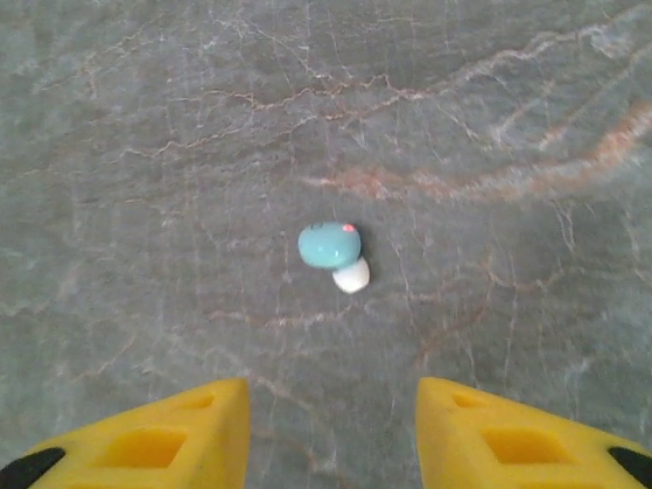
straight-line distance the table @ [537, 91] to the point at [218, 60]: 0.123 m.
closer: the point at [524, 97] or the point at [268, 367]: The point at [524, 97].
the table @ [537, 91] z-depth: 0.131 m.
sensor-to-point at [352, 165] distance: 0.158 m.
